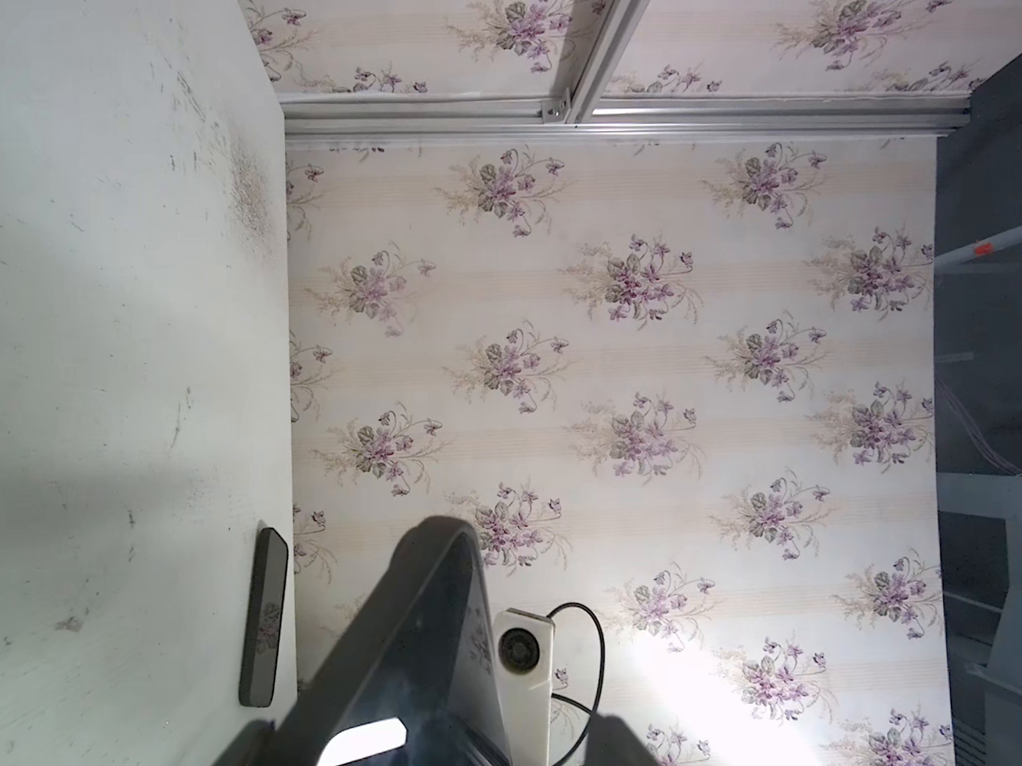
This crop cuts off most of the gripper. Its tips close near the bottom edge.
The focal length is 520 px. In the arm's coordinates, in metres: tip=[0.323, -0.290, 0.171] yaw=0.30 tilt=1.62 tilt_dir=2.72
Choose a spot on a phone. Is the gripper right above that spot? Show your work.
Phone: at (271, 552)
Where the gripper would land: (407, 749)
Gap right in the image ≈ -0.127 m
Gap up in the image ≈ 0.401 m
Image right, in the arm's axes = (cos(yaw), sin(yaw)) = (cos(0.30), sin(0.30)) = (0.955, 0.296)
Image up, in the arm's axes = (-sin(yaw), cos(yaw)) = (-0.296, 0.955)
Move = gap right × image right + gap up × image up = -0.127 × (0.955, 0.296) + 0.401 × (-0.296, 0.955) = (-0.240, 0.345) m
Target = tip + move = (0.323, -0.290) + (-0.240, 0.345) = (0.083, 0.055) m
Length of the move = √((-0.240)² + 0.345²) = 0.420 m
Lined up (within 0.02 m)? 0.420 ≥ 0.02, so no
